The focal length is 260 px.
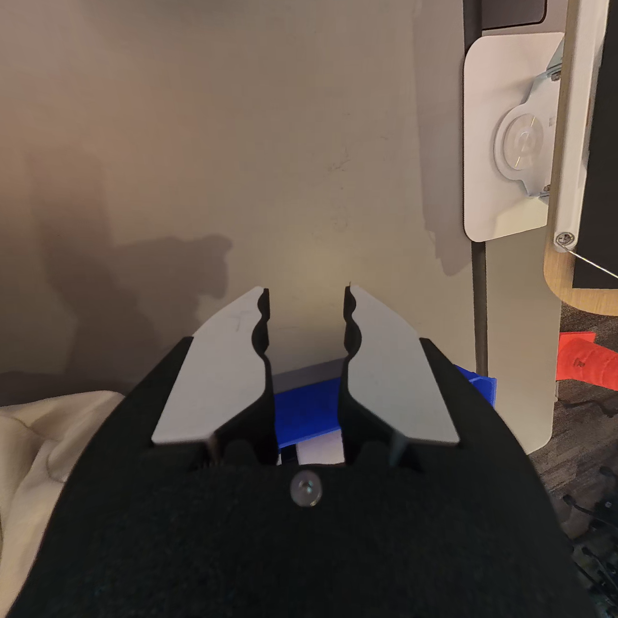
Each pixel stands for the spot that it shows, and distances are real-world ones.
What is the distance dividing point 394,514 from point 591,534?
12.009 ft

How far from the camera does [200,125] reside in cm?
24.4

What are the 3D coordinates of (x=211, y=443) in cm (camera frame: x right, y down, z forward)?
(-2.3, 3.2, 6.2)

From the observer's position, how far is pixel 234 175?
0.862 feet

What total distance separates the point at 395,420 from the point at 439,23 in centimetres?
41.4

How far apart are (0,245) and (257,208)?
22.6 cm

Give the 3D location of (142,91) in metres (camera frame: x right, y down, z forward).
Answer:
(-0.146, -0.190, 0.227)

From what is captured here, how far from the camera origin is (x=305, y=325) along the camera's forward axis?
0.325 metres

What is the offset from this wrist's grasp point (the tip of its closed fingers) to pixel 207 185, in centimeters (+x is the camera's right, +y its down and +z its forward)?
(-10.1, -11.3, 11.5)

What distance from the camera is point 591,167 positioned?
0.674 feet

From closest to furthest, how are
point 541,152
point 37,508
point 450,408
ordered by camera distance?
point 450,408, point 37,508, point 541,152

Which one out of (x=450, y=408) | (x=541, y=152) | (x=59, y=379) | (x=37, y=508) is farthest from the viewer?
(x=541, y=152)

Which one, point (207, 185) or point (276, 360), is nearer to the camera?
point (207, 185)

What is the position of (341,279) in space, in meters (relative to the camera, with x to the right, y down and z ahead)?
(0.040, -0.037, 0.323)

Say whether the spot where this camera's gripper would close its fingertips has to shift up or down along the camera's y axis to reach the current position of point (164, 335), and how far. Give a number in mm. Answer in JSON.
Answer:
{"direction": "down", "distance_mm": 39}

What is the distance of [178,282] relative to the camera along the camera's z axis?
273 mm

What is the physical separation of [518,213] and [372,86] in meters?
0.264

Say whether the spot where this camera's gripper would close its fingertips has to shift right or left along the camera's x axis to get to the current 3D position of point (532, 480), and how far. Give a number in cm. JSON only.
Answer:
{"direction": "right", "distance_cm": 4.8}

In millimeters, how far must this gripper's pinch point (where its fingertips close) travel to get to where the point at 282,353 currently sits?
197

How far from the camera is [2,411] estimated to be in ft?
0.756

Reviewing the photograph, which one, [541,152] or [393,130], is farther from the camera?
[541,152]

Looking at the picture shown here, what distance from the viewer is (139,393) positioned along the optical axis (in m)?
0.072

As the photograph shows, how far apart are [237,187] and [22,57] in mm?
178

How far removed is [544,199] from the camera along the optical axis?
1.105 feet

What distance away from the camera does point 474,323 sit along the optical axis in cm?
40.0

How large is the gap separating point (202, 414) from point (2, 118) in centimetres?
31.6
